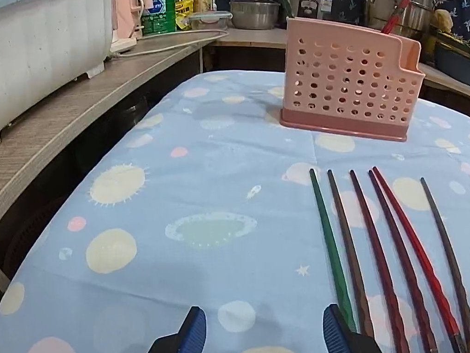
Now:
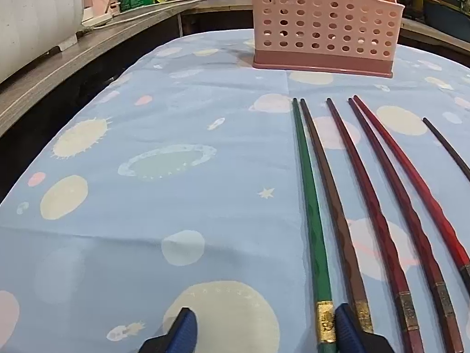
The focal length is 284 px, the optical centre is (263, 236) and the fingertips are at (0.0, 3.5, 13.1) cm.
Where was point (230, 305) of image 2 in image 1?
out of view
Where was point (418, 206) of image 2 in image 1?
[422, 283]
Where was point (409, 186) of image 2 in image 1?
[416, 264]
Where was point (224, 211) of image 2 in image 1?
[268, 285]
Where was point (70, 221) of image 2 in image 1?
[122, 279]
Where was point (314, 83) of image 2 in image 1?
[338, 150]
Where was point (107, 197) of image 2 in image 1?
[157, 259]
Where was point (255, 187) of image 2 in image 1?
[293, 264]
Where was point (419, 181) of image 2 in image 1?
[424, 258]
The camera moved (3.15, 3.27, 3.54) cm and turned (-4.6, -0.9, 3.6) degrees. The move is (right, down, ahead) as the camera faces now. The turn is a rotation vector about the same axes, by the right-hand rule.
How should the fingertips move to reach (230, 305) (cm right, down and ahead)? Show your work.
Match in image 1: out of view, so can't triangulate
Depth ~ 12.9 cm
Right of the camera = (x - centre x) * depth / focal length = (230 - 263) * 12.9 / 284 = -1.5 cm
Down from the camera = (y - centre y) * depth / focal length = (305 - 236) * 12.9 / 284 = 3.1 cm
Offset = (right, down, depth) - fingertips = (-1.5, 3.1, 12.9) - (0.0, 3.5, 13.1) = (-1.5, -0.4, -0.2) cm
Is that point where the fingertips would close? yes
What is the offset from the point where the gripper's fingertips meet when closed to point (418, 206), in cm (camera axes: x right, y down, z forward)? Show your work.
Match in image 1: (422, 283)
Lens distortion: too large to triangulate
Depth ~ 16.4 cm
Right of the camera ~ 10.1 cm
Down from the camera ~ -2.0 cm
Offset = (right, down, depth) - fingertips = (10.1, -2.0, 16.4) - (0.0, 3.5, 13.1) = (10.1, -5.5, 3.3) cm
Is that point where the fingertips would close? no
